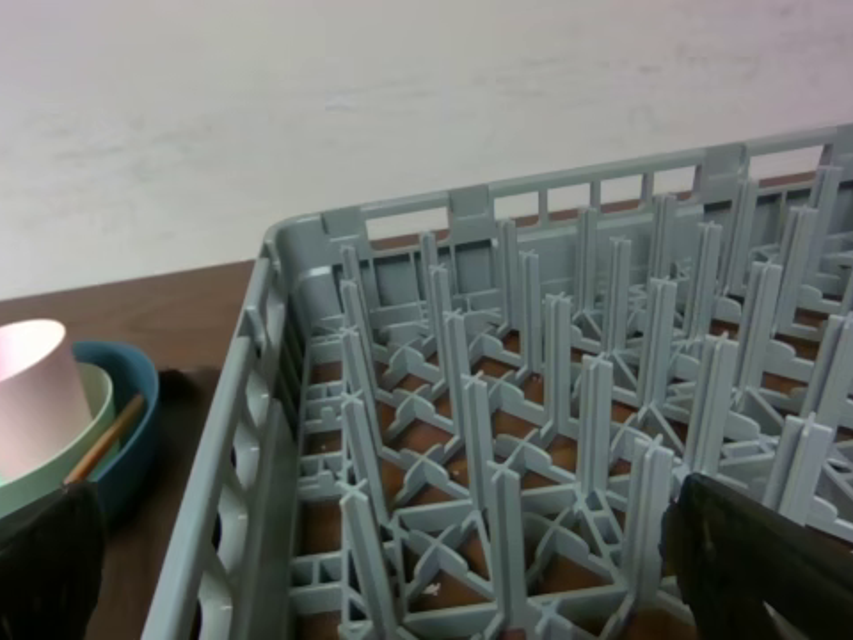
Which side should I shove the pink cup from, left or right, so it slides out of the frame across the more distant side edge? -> Left.
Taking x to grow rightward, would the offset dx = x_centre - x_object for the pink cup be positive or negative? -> Positive.
